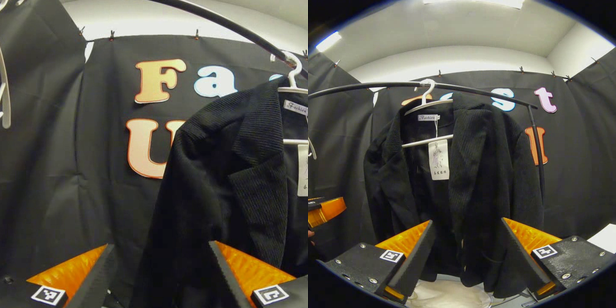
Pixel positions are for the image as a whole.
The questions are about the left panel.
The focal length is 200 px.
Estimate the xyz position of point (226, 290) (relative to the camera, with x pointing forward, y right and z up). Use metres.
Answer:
(0.075, 0.039, -0.084)

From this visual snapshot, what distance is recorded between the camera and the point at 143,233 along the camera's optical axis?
2.856 feet

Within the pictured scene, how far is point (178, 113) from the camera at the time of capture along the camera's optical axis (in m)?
0.90

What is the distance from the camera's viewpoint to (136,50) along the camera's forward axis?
40.66 inches

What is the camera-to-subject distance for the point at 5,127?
27.7 centimetres

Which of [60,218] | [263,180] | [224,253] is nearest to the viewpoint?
[224,253]

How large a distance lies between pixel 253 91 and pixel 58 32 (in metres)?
0.98

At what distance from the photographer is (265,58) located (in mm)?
835

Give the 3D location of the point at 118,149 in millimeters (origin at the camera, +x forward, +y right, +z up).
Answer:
(972, -177, 30)

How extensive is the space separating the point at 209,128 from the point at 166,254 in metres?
0.23

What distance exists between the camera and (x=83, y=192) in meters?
0.95

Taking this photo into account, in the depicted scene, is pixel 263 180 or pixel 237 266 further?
pixel 263 180

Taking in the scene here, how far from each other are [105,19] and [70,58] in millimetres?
616

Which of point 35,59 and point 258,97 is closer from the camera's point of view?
point 258,97

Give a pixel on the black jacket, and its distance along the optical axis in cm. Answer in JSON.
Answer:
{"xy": [260, 192], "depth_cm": 22.3}

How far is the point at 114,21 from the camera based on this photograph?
1.12 meters

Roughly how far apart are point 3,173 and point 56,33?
30.53 inches

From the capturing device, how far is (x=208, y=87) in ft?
2.87
